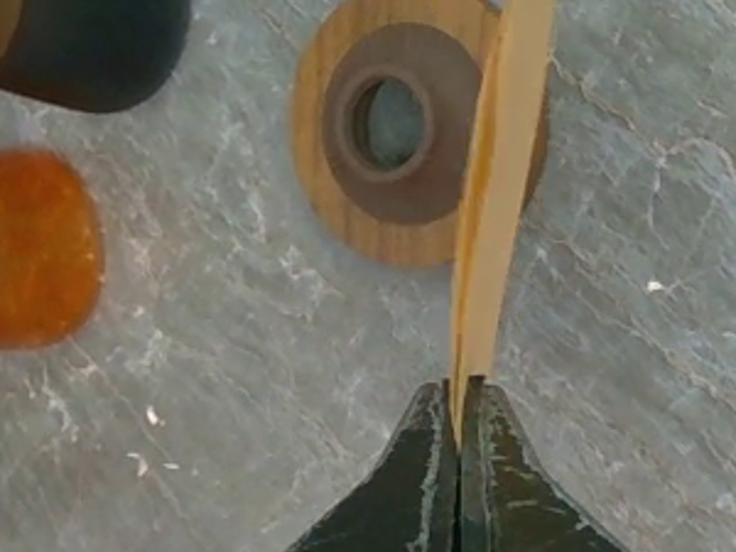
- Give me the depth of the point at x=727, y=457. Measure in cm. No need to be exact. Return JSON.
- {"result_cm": 33}
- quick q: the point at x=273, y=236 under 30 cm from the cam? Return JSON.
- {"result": false}
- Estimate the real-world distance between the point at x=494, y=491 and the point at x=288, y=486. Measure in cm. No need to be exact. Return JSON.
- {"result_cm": 34}
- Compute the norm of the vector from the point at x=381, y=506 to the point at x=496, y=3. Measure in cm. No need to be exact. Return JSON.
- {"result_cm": 29}
